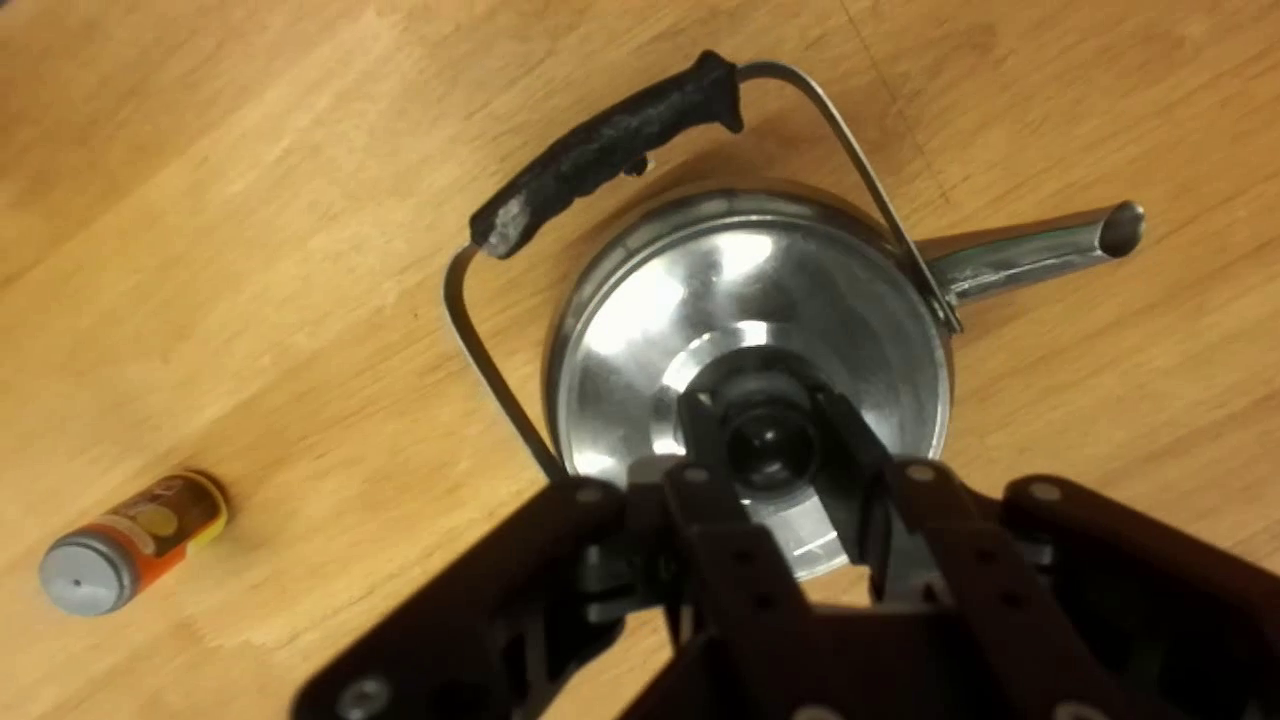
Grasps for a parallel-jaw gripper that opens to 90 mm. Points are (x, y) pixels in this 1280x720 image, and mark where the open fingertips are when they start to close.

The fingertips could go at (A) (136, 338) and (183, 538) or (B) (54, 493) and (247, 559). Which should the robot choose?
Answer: B

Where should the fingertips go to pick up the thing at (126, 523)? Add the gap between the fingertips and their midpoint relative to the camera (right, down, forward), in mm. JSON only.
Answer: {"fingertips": [[98, 474], [200, 587]], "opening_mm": 51, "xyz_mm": [-168, 58, 251]}

